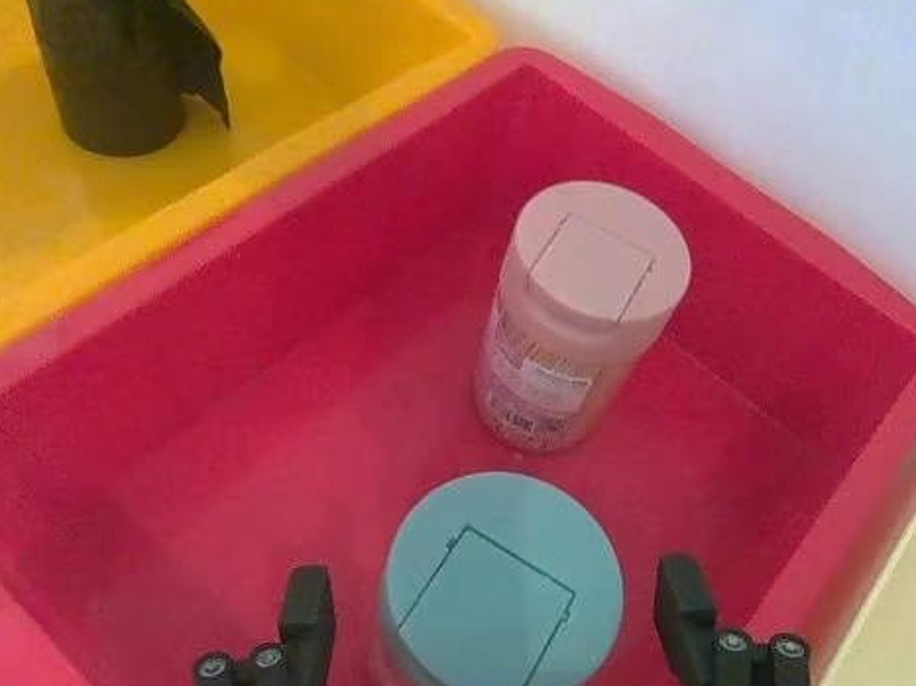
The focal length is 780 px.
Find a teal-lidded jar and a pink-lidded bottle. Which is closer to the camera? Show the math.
Teal-lidded jar: pixel (500, 598), depth ~ 15.5 cm
Pink-lidded bottle: pixel (578, 309), depth ~ 19.9 cm
Compare the depths: 15.5 < 19.9
Closer: teal-lidded jar
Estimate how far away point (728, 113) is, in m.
0.271
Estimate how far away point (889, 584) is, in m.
0.266
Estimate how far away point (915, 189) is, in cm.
24.5
